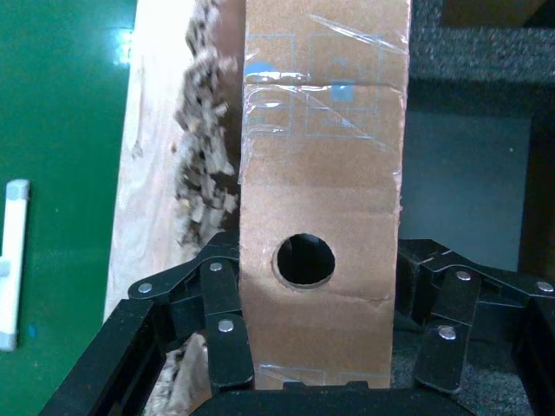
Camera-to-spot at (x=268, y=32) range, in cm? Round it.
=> 13 cm
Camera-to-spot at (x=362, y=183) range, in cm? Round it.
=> 13 cm
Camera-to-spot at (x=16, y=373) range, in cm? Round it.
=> 45 cm
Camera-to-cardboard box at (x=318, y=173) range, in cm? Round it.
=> 13 cm
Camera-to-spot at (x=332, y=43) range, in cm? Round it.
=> 12 cm
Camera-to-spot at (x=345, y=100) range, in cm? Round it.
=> 12 cm
